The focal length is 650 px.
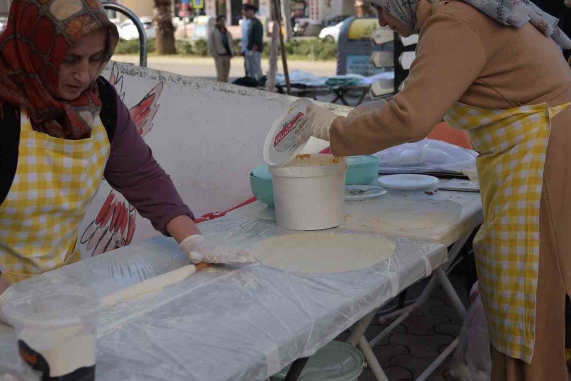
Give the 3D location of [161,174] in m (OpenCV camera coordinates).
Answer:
(-0.36, -0.04, 1.85)

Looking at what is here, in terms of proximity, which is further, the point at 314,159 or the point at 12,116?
the point at 314,159

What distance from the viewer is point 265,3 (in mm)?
34811

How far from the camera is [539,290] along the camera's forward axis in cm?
171

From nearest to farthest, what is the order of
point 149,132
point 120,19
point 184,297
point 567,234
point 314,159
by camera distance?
point 184,297, point 567,234, point 314,159, point 149,132, point 120,19

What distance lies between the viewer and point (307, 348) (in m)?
1.25

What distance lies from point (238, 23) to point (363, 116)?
35.8 meters

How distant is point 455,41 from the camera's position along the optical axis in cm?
161

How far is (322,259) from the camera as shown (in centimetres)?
164

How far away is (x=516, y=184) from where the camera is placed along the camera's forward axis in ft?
5.59

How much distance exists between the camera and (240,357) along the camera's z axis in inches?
44.2

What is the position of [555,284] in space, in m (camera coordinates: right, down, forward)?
(0.70, 0.24, 1.70)

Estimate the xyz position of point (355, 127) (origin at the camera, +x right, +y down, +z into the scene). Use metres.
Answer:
(0.19, -0.17, 1.75)

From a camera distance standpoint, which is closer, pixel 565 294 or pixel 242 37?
pixel 565 294

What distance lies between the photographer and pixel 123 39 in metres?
24.3

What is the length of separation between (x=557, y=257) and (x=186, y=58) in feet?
69.3

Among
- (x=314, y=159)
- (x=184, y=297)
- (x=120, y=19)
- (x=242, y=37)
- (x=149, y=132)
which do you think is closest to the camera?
(x=184, y=297)

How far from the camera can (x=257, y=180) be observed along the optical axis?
2.18m

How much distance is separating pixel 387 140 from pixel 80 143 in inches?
31.0

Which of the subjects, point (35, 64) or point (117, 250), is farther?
point (117, 250)

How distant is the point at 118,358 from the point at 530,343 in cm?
110

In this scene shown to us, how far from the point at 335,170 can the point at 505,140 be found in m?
0.47

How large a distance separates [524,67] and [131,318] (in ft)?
3.79
